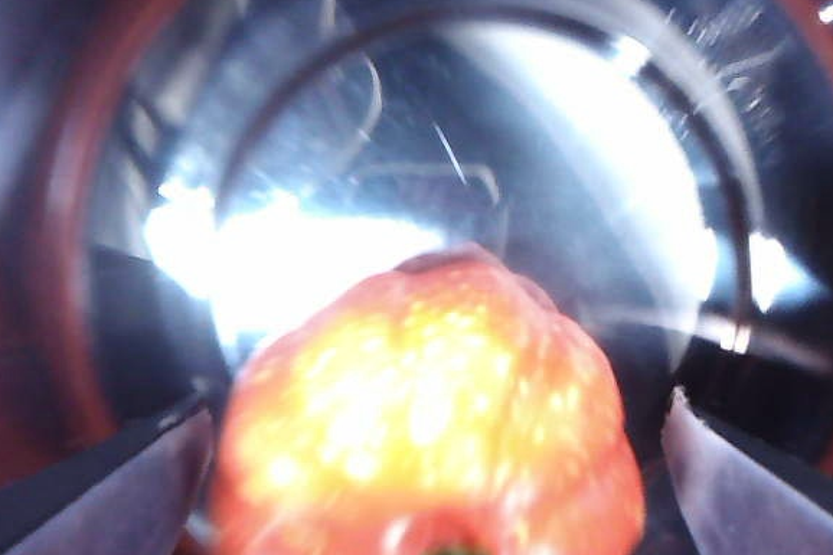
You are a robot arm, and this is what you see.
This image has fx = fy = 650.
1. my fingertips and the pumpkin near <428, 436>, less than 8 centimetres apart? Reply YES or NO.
YES
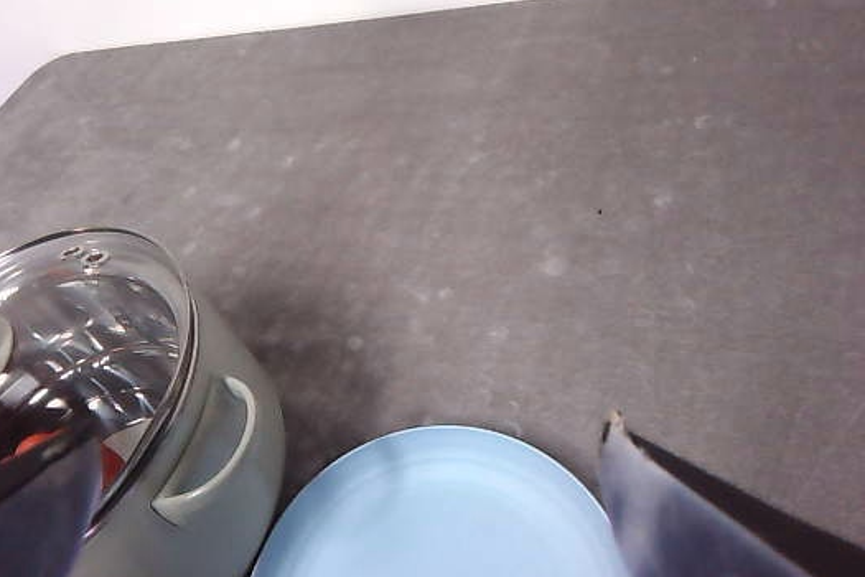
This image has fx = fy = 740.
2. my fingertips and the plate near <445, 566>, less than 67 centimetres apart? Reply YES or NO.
YES
